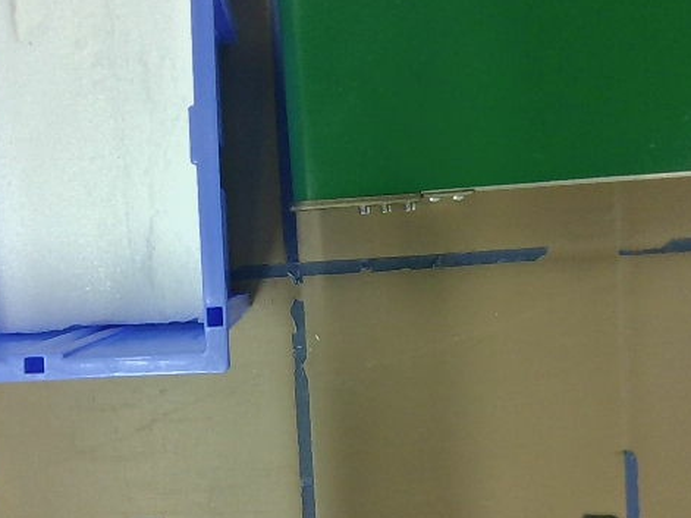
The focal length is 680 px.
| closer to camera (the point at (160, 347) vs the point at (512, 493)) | point at (160, 347) |
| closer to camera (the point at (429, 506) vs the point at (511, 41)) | point at (511, 41) |
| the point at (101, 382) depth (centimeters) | 48 |
